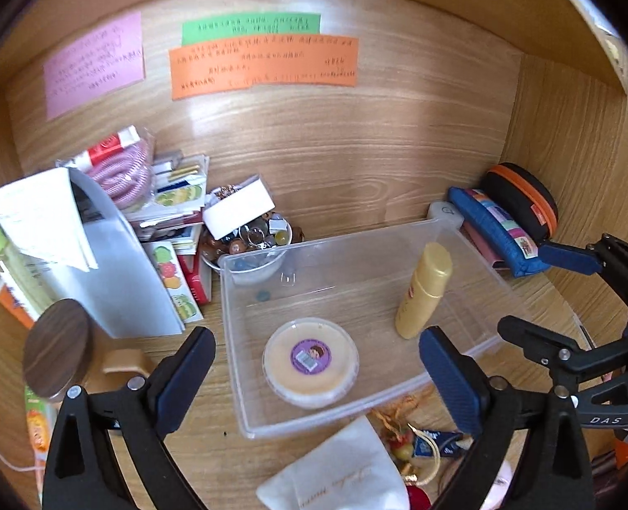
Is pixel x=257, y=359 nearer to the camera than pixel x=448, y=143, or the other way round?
Pixel x=257, y=359 is in front.

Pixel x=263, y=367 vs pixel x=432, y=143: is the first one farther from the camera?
nope

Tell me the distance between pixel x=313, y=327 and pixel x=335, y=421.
Around 0.09 m.

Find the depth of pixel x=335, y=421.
It's roughly 0.19 m from the lens.

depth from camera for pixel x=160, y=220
0.18 m from the camera.

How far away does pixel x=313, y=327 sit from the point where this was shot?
0.19 m, roughly.

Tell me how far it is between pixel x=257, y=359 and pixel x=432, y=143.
That's roughly 0.37 m.

